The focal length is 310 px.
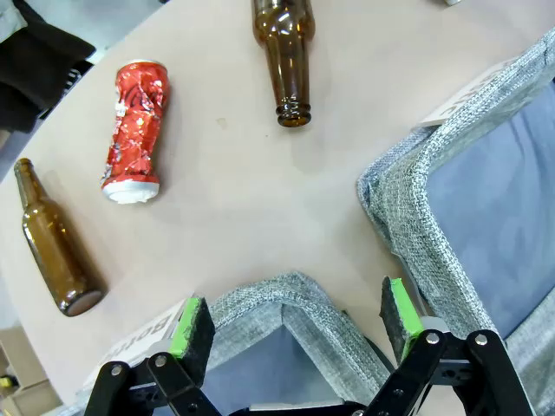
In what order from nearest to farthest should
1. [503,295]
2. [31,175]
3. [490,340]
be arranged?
1. [490,340]
2. [503,295]
3. [31,175]

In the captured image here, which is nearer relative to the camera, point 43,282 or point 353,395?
point 353,395

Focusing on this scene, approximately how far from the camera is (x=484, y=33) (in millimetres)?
236

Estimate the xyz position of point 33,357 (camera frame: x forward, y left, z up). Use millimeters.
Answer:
(291, 324, -190)

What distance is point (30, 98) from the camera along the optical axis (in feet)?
2.087

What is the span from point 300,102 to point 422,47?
0.461 feet

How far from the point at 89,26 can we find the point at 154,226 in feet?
4.889

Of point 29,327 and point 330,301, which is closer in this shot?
point 330,301

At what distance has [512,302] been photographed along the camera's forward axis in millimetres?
209

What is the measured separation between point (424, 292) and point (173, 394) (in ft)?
0.503

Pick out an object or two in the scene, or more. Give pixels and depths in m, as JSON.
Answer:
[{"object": "shiny red crushed can", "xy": [134, 130], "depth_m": 0.240}]

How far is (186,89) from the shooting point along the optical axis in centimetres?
27.9

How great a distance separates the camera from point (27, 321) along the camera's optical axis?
0.294 meters

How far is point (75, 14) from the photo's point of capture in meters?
1.039

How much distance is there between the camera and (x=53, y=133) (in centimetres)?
30.6

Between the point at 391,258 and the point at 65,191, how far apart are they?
337 mm

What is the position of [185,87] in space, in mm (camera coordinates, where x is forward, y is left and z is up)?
(279, 91, 122)

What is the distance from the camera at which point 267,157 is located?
260 mm
